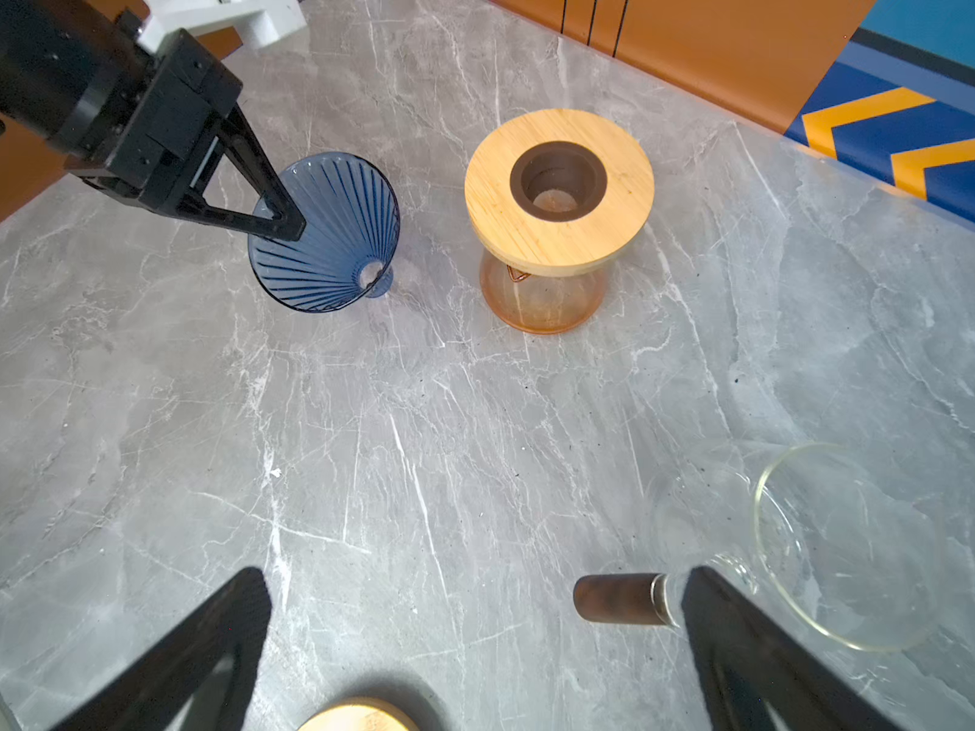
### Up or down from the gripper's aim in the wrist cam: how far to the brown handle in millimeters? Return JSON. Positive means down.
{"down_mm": 105}

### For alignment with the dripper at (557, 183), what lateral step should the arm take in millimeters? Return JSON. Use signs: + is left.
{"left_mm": -55}

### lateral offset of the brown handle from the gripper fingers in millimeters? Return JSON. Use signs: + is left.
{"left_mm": -70}

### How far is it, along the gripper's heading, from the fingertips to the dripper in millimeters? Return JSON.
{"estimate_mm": 235}

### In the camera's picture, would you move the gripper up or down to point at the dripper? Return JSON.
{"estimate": "up"}

